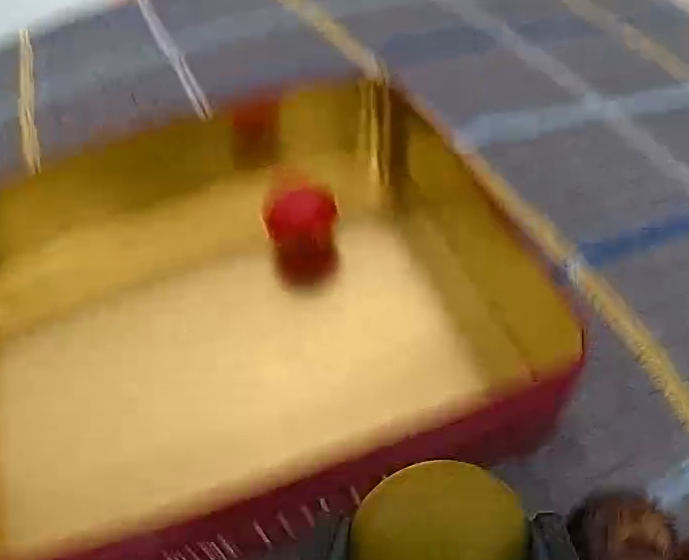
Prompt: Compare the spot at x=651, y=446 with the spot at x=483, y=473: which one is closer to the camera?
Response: the spot at x=483, y=473

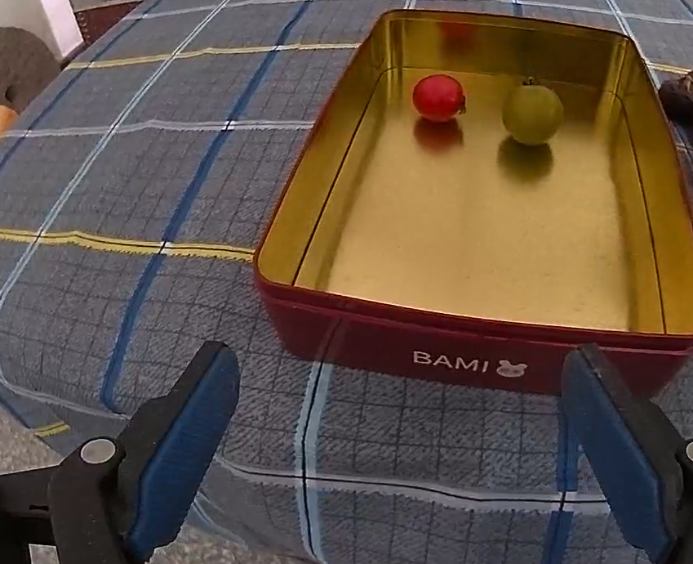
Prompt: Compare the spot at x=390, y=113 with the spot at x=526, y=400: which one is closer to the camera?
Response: the spot at x=526, y=400

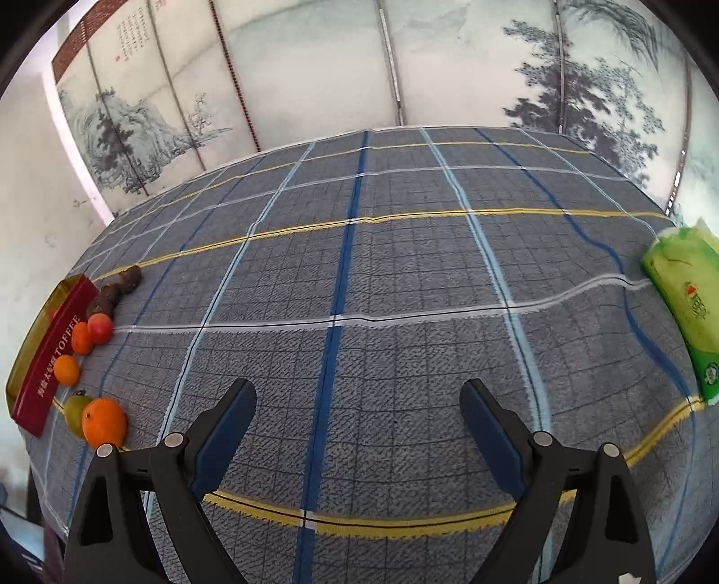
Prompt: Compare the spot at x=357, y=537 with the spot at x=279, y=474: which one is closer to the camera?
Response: the spot at x=357, y=537

